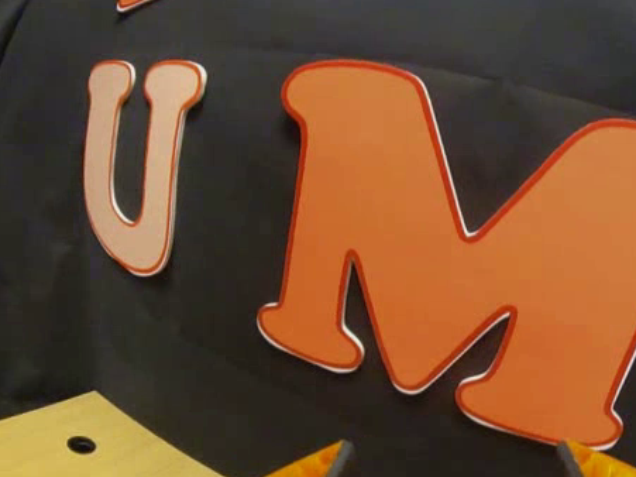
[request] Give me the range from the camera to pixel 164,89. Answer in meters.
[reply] about 0.463 m
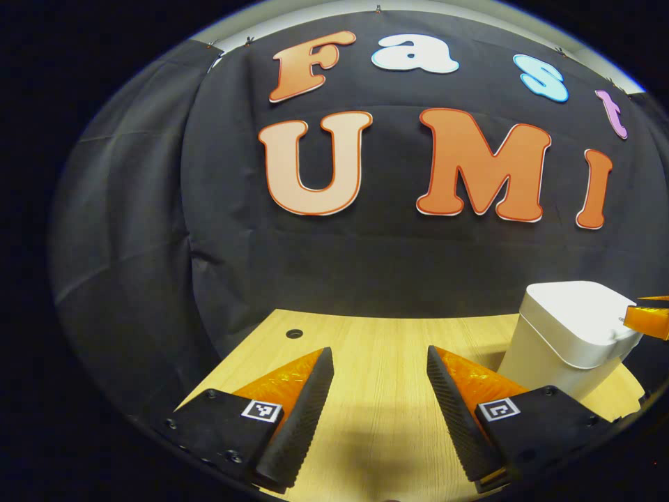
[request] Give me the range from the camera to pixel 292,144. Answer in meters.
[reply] about 0.506 m
